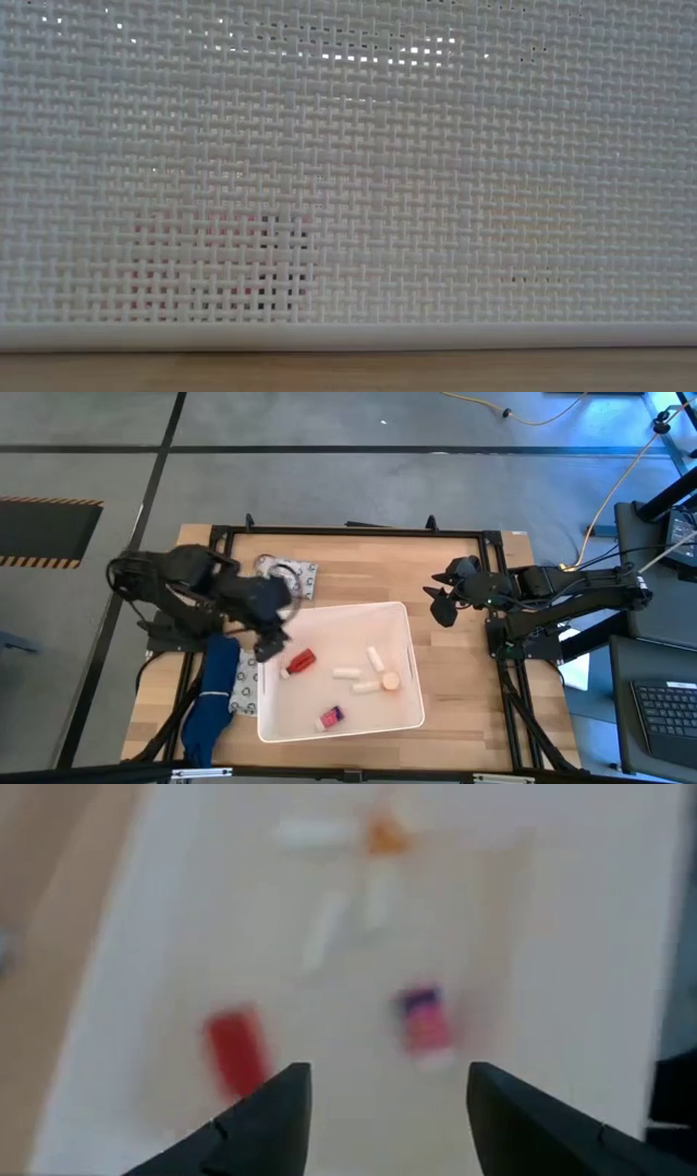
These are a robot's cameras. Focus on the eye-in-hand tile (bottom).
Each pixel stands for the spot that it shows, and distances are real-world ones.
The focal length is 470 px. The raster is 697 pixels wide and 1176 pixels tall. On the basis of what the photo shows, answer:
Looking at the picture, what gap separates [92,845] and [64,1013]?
0.149 meters

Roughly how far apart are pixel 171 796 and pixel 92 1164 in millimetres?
336

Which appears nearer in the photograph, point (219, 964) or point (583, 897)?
point (219, 964)

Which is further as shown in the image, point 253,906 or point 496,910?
point 496,910

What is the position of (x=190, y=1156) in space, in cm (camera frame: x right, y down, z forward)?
(-2.1, 2.3, 6.1)

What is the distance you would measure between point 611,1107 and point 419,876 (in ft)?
1.134

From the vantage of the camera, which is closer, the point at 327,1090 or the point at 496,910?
the point at 327,1090

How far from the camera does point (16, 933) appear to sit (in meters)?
0.381

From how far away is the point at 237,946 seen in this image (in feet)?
1.444

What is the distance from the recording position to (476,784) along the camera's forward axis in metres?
0.555

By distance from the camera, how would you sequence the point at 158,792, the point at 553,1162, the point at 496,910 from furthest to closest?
the point at 496,910 → the point at 158,792 → the point at 553,1162

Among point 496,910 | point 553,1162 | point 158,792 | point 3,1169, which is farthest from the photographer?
point 496,910

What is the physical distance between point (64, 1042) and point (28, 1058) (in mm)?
30

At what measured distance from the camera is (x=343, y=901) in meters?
0.483

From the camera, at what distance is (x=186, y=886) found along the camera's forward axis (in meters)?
0.433

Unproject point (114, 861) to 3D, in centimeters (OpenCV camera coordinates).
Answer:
(-20.9, -10.5, 41.5)

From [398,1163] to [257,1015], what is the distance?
200 millimetres

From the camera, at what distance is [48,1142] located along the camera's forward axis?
0.369m

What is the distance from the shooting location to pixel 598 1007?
56.2 cm

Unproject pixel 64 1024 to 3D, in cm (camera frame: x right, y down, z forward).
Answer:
(-24.0, 3.7, 38.5)

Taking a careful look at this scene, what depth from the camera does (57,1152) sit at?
14.57 inches

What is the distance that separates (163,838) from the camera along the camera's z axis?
432 mm

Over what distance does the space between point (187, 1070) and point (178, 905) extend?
0.150m
